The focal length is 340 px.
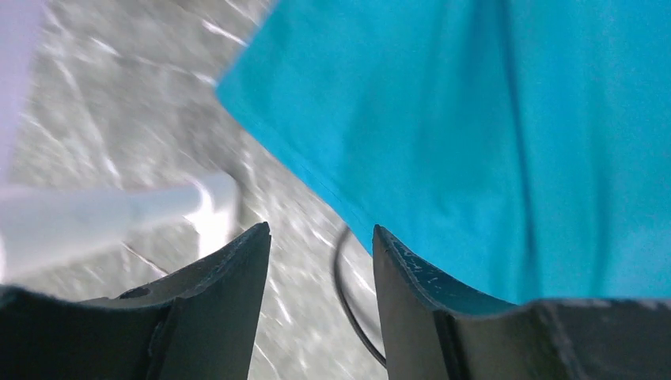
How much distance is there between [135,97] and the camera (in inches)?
11.97

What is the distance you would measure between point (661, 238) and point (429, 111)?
0.161 meters

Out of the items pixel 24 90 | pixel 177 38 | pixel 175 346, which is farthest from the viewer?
pixel 24 90

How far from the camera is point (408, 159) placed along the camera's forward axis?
0.810 feet

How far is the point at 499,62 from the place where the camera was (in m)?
0.222

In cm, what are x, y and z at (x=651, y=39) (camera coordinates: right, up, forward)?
(18.7, 9.0, 20.0)

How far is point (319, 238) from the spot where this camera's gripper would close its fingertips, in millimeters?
134

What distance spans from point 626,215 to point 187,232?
334 millimetres

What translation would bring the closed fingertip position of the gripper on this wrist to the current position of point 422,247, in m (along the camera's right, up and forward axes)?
(0.070, -0.023, 0.099)

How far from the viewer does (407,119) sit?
0.796 ft

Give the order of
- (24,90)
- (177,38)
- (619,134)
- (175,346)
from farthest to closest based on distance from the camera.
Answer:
1. (24,90)
2. (177,38)
3. (619,134)
4. (175,346)

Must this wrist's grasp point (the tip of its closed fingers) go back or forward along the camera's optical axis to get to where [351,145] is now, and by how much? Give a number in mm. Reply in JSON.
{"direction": "forward", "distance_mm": 108}

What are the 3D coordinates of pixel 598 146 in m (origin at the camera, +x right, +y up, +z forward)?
(0.164, 0.029, 0.209)

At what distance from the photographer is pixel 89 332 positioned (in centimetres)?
4.5

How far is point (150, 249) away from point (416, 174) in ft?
0.849

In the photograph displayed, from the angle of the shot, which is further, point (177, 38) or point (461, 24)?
point (177, 38)

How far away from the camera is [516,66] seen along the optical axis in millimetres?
219

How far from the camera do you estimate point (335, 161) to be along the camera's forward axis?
0.263m

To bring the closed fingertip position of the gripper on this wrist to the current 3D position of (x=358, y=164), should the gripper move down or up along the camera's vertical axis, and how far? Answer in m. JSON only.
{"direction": "up", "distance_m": 0.038}

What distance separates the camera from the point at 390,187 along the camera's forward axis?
0.254 meters

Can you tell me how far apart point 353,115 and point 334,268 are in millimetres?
124

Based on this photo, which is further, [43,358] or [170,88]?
[170,88]

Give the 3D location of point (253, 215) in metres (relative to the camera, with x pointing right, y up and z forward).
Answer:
(-0.069, -0.020, 0.293)

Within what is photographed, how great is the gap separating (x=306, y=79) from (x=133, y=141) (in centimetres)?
17.7

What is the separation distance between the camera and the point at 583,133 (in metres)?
0.210

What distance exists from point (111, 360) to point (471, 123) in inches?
9.04

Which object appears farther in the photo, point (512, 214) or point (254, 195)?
point (254, 195)
